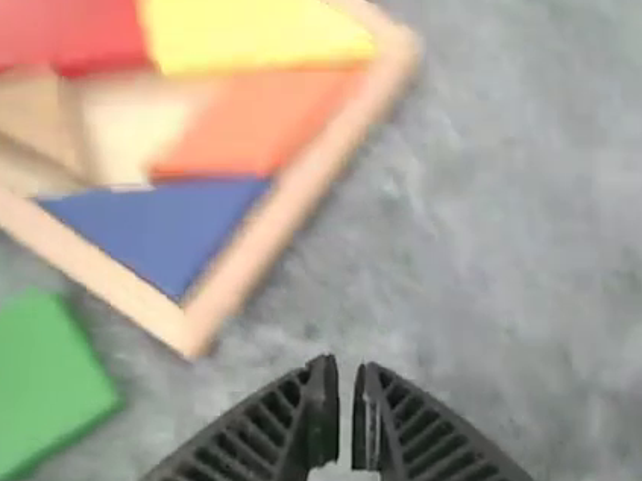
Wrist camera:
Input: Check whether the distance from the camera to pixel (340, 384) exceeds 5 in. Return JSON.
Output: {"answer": true}
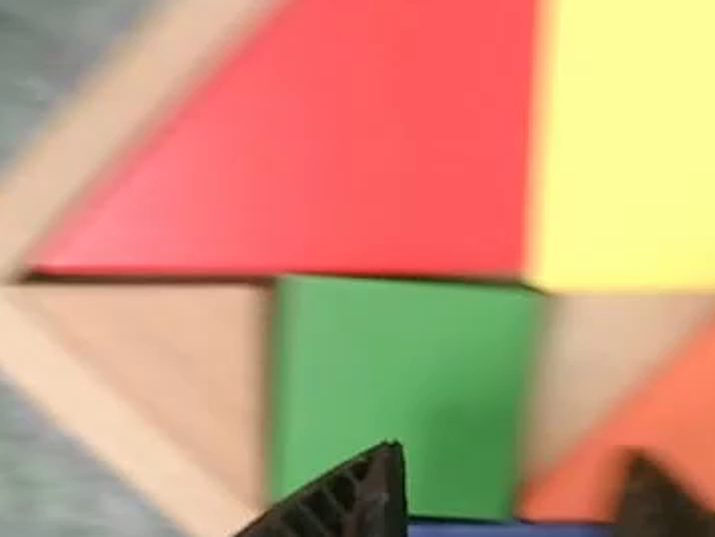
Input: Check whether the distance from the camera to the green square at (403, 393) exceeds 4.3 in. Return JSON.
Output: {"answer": true}
